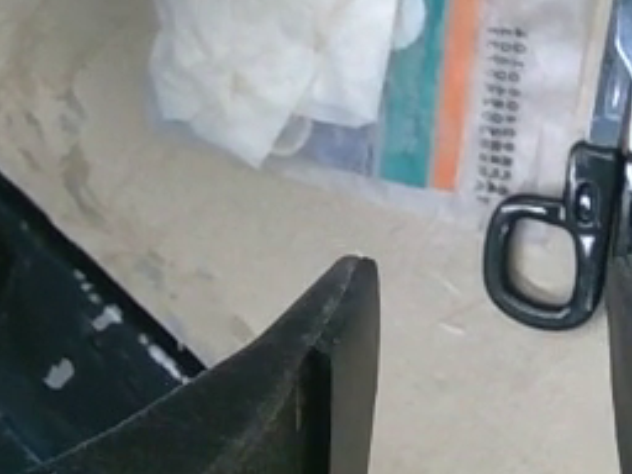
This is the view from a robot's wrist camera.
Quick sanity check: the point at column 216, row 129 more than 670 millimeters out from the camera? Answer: nope
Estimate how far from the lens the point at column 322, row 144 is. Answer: 289 millimeters
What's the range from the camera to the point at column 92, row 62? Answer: 333 millimeters
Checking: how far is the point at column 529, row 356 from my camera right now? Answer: 270 millimeters
